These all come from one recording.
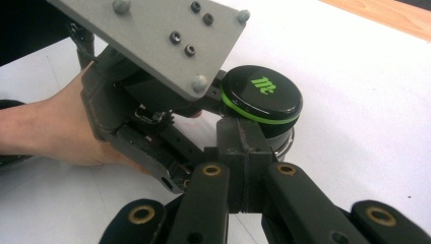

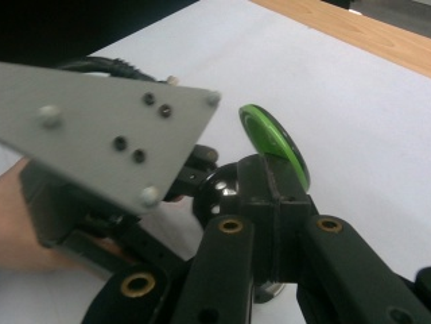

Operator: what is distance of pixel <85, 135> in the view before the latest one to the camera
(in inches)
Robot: Depth: 5.7 inches.
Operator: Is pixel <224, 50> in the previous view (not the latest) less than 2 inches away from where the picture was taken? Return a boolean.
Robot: false
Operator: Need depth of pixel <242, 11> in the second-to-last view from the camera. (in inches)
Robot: About 3.5 inches.
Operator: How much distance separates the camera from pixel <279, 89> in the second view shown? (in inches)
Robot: I'd say 12.3 inches.
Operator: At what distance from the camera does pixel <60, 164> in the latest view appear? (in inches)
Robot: 3.2 inches or so.
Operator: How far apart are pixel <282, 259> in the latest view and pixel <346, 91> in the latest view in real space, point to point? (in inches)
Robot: Just about 10.3 inches.
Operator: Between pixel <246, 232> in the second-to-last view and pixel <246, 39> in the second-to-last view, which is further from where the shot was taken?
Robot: Pixel <246, 39> in the second-to-last view is more distant.
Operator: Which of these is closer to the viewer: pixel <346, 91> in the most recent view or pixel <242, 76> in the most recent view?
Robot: Going with pixel <346, 91> in the most recent view.
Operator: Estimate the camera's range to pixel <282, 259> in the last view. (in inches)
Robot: Somewhere near 3.1 inches.
